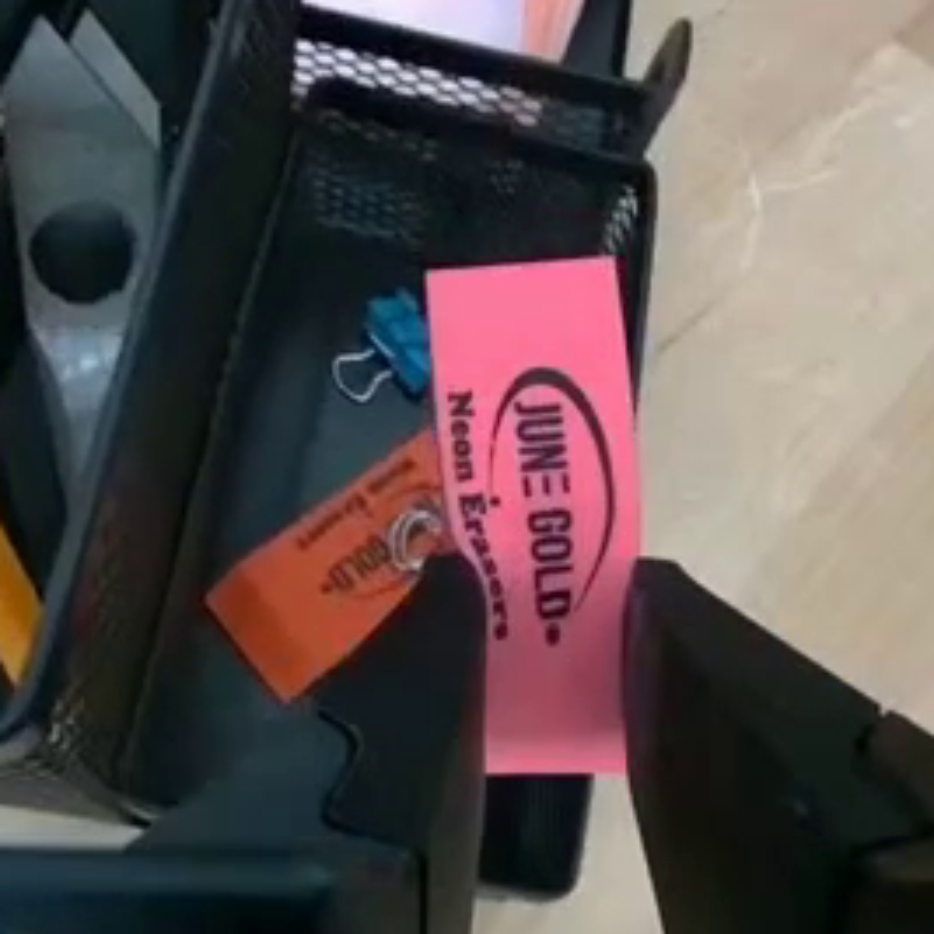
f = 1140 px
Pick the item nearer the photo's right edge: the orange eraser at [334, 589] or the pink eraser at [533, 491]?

the pink eraser

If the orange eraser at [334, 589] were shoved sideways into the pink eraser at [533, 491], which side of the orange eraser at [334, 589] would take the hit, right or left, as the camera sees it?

right

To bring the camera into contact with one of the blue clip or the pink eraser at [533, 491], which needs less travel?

the pink eraser

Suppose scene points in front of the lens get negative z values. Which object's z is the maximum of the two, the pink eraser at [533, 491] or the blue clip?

the pink eraser

